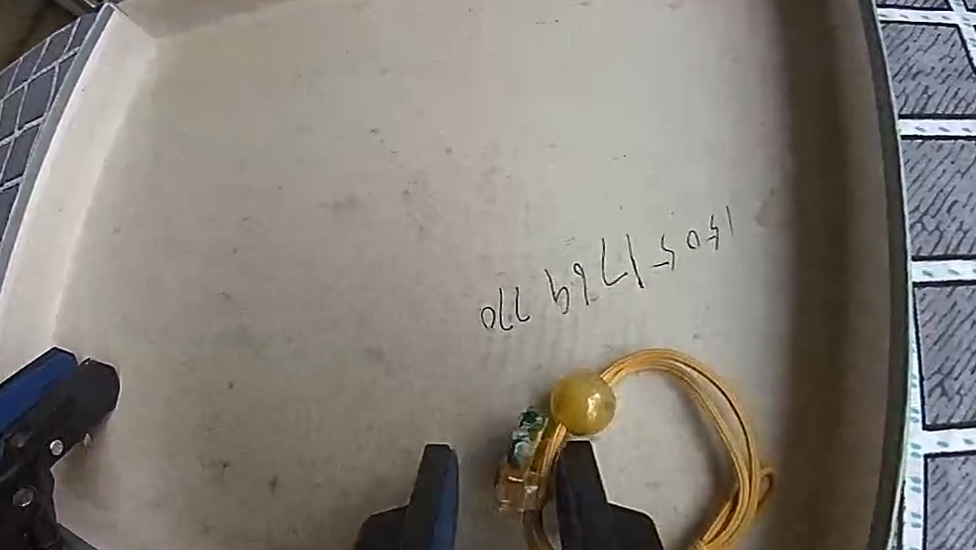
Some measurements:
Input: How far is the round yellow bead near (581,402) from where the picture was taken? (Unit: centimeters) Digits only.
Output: 12.2
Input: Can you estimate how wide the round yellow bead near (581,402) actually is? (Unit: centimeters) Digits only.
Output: 1.4
